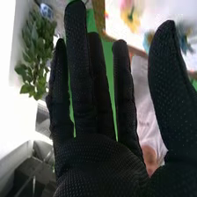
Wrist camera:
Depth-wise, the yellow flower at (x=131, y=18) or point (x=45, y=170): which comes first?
yellow flower at (x=131, y=18)
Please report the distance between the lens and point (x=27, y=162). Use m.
2.83
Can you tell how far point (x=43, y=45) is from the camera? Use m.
2.56
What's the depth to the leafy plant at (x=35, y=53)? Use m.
2.49
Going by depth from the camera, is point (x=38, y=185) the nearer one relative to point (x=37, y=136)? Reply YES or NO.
YES
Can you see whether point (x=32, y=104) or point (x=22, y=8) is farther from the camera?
point (x=32, y=104)
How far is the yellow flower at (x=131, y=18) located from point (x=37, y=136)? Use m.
3.62
